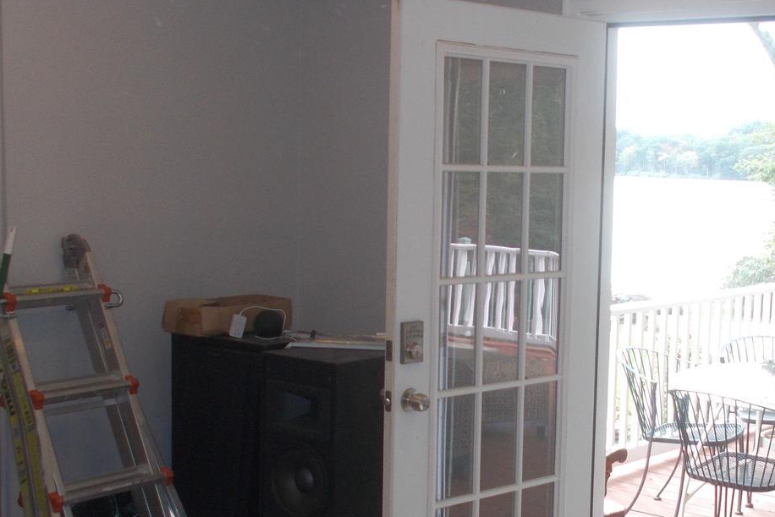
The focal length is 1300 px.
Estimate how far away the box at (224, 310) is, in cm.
449.6
